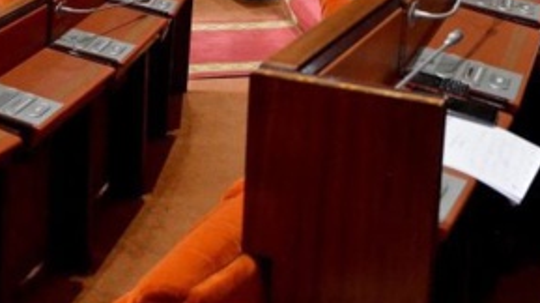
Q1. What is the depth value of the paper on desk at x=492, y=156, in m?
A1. 3.51 m

